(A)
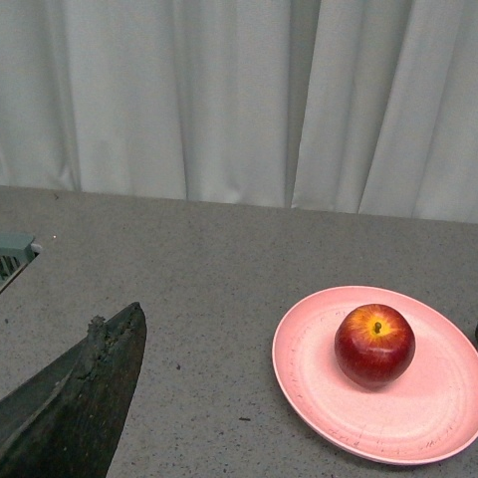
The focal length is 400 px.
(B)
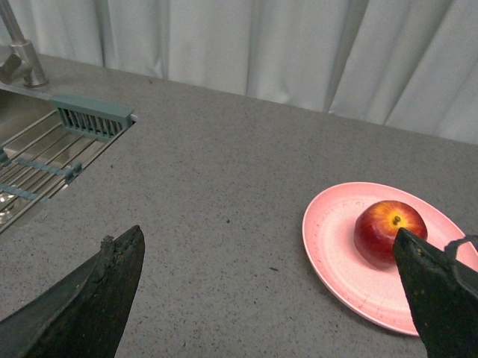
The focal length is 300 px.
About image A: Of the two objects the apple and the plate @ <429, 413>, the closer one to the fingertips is the apple.
